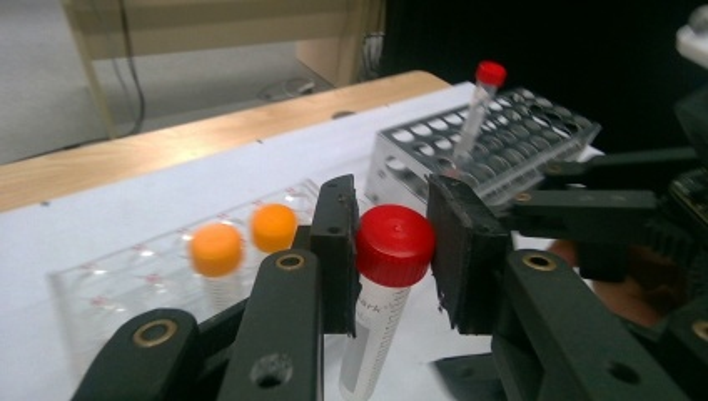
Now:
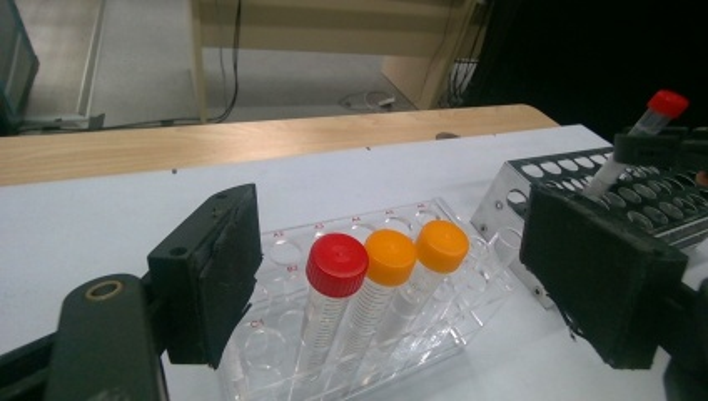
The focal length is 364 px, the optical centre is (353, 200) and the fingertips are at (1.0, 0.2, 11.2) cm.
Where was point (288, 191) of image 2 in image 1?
[176, 199]
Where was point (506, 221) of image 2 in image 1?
[392, 188]
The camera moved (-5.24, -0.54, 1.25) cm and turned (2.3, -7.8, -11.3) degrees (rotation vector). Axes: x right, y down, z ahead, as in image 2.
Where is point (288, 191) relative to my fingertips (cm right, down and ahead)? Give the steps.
In image 1: (176, 199)
Lens distortion: small
Corrected for the turn = (176, 199) rotated by (-2.3, 7.8, 11.3) degrees = (236, 185)
Shift in x = 236 − 288 = -52 px
Pixels from centre = 236 − 353 = -117 px
Depth = (focal length × move right − pixels from centre × move ahead) / shift = (364 × (-5.24) − (-117) × 1.25) / (-52) = (-1907.36 − (-146.25)) / (-52) = -1761.11 / (-52) = 33.9 cm
Right of the camera = (x − centre x) × depth / focal length = (288 − 353) × 33.9 / 364 = -6.1 cm
Down from the camera = (y − centre y) × depth / focal length = (191 − 200) × 33.9 / 364 = -0.8 cm
Offset = (right, down, depth) − fingertips = (-6.1, -0.8, 33.9) − (1.0, 0.2, 11.2) = (-7.1, -1.0, 22.7) cm
Between the fingers? no
